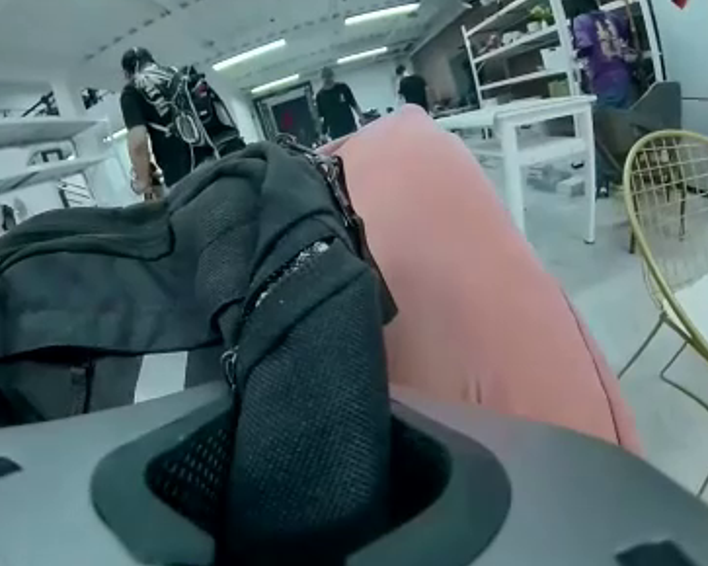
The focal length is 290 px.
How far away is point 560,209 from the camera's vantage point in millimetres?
1982

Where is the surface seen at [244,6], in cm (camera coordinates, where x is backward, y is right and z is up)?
(-267.8, -132.5, 359.9)

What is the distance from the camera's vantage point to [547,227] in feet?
5.990

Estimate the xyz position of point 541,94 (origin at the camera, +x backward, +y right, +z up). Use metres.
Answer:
(-3.055, 2.483, 2.276)

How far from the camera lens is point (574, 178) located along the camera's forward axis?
2123 millimetres

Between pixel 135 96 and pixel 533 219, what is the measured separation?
8.412ft

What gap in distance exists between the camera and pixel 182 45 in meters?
3.050

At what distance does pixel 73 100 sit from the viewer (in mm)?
2150

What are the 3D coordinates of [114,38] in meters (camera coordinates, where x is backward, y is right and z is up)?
(-2.075, -2.822, 2.900)

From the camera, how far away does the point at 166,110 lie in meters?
1.048

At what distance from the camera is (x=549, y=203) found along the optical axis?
211.1cm

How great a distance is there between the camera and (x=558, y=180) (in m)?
2.198

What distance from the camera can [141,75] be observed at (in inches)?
39.50
